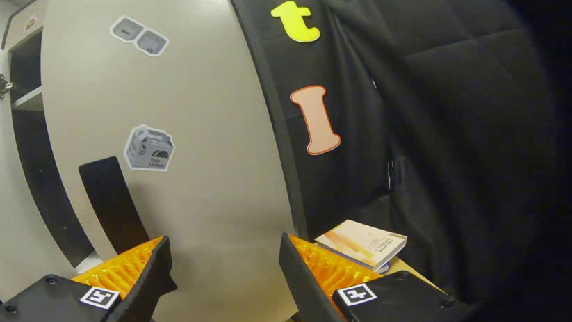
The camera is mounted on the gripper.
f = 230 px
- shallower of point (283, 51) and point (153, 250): point (153, 250)
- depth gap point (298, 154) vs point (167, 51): 0.643 meters
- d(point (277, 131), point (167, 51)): 0.182 meters
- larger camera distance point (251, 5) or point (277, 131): point (251, 5)
